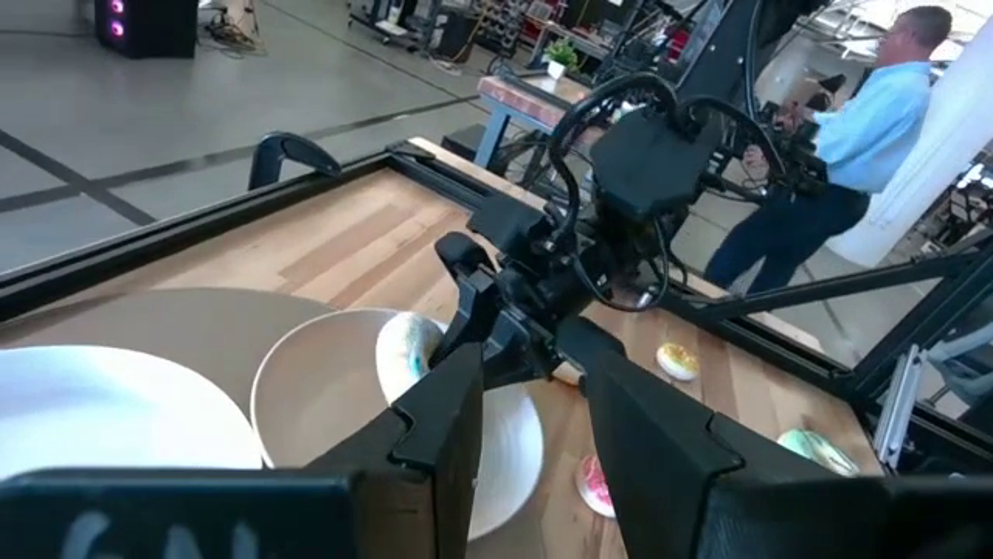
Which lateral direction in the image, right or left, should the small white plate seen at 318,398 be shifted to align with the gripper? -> right
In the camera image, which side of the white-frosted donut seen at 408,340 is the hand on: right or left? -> right
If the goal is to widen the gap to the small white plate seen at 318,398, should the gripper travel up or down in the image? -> up
